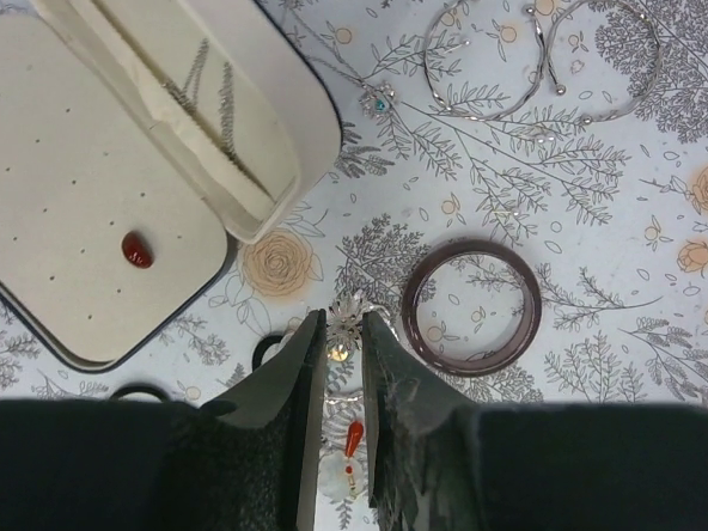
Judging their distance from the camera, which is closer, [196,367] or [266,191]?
[266,191]

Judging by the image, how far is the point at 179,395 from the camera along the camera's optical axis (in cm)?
26.9

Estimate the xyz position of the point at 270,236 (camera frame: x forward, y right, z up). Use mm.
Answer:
(259, -46, 16)

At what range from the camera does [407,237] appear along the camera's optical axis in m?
0.261

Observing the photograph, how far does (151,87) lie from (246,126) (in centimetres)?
6.1

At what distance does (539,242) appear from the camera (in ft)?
0.866

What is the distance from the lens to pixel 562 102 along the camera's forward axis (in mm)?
254

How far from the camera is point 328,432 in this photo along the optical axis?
274mm

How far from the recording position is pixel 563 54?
0.251m

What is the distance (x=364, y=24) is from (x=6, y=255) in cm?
21.4

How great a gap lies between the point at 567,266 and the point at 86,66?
0.875 feet

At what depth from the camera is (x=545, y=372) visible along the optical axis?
0.899 ft

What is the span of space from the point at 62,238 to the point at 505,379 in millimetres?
248

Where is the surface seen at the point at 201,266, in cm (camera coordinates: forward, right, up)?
(22.5, -7.4, 0.0)

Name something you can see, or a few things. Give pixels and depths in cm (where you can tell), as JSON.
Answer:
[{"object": "small blue-centred stud", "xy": [378, 98], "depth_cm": 25.1}, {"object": "dark reddish-brown bangle", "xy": [472, 249]}, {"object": "red bead", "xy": [138, 250], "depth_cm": 21.8}, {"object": "silver flower earring", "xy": [346, 327]}, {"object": "red drop", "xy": [353, 435], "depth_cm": 26.9}]

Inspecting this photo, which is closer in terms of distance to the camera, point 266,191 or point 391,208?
point 266,191

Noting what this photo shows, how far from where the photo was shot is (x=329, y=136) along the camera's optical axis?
0.144m

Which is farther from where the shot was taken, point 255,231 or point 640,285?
point 640,285
